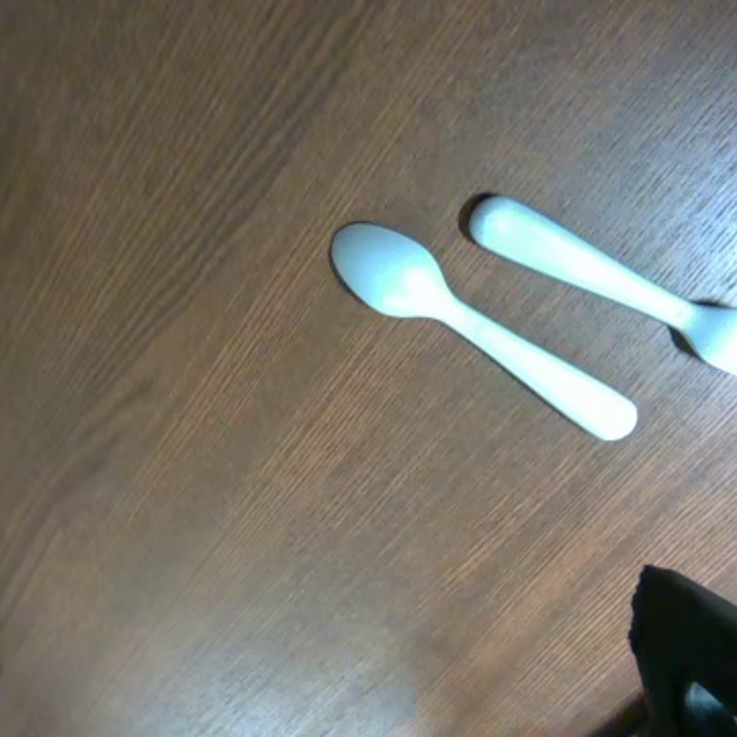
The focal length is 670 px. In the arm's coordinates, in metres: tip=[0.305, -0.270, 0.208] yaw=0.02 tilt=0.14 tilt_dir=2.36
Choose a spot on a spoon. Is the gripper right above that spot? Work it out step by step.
Spoon: at (387, 267)
Spot straight below the gripper: (328, 289)
Gap right in the picture ≈ 0.025 m
Gap up in the picture ≈ 0.013 m
Picture right, in the arm's axes = (cos(yaw), sin(yaw)) = (cos(0.02), sin(0.02)) = (1.000, 0.020)
Picture up, in the arm's axes = (-sin(yaw), cos(yaw)) = (-0.020, 1.000)
Move = gap right · picture right + gap up · picture up = 0.025 · (1.000, 0.020) + 0.013 · (-0.020, 1.000) = (0.025, 0.013) m
New position = tip + move = (0.305, -0.270) + (0.025, 0.013) = (0.330, -0.257) m
Length of the move = √(0.025² + 0.013²) = 0.028 m
Lined up (within 0.02 m)? 0.028 ≥ 0.02, so no
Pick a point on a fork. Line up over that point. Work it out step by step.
Fork: at (731, 338)
Spot straight below the gripper: (328, 289)
Gap right in the picture ≈ 0.171 m
Gap up in the picture ≈ -0.013 m
Picture right, in the arm's axes = (cos(yaw), sin(yaw)) = (cos(0.02), sin(0.02)) = (1.000, 0.020)
Picture up, in the arm's axes = (-sin(yaw), cos(yaw)) = (-0.020, 1.000)
Move = gap right · picture right + gap up · picture up = 0.171 · (1.000, 0.020) + (-0.013) · (-0.020, 1.000) = (0.171, -0.010) m
New position = tip + move = (0.305, -0.270) + (0.171, -0.010) = (0.476, -0.280) m
Length of the move = √(0.171² + (-0.010)²) = 0.171 m
Lined up already (within 0.02 m)? 0.171 ≥ 0.02, so no
